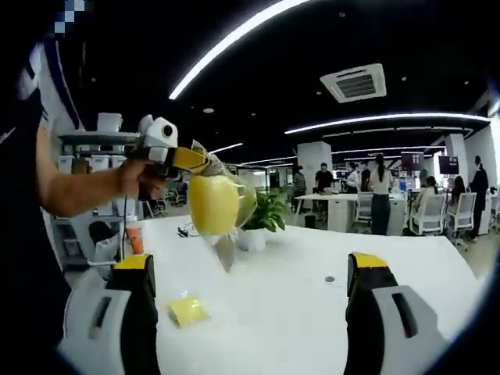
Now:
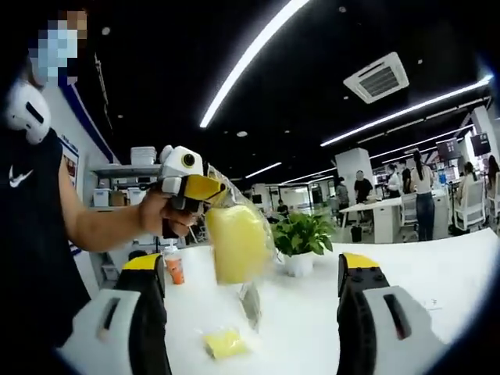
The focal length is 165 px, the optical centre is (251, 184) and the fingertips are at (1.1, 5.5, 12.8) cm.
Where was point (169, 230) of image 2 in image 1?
[146, 194]
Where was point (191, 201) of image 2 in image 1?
[173, 169]
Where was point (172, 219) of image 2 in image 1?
[150, 183]
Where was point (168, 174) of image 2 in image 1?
[152, 144]
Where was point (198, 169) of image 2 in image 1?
[174, 141]
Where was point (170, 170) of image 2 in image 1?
[153, 140]
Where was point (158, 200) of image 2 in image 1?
[138, 166]
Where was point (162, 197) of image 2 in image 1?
[143, 163]
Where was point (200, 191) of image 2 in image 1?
[186, 161]
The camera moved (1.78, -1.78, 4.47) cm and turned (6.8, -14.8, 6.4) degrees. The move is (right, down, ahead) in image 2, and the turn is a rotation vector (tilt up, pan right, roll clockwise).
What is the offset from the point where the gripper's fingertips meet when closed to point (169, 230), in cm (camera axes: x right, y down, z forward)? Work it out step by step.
In image 1: (146, 194)
Lens distortion: too large to triangulate
Estimated depth ≈ 25.4 cm
Right of the camera ≈ -14.3 cm
Down from the camera ≈ 8.1 cm
Offset = (right, down, depth) - fingertips = (-14.3, 8.1, 25.4) - (1.1, 5.5, 12.8) = (-15.4, 2.6, 12.6) cm
Between the fingers? no
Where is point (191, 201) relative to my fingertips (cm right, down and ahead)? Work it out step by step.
In image 1: (173, 169)
Lens distortion: too large to triangulate
Estimated depth ≈ 21.0 cm
Right of the camera ≈ -8.2 cm
Down from the camera ≈ 2.3 cm
Offset = (right, down, depth) - fingertips = (-8.2, 2.3, 21.0) - (1.1, 5.5, 12.8) = (-9.3, -3.2, 8.2) cm
Between the fingers? no
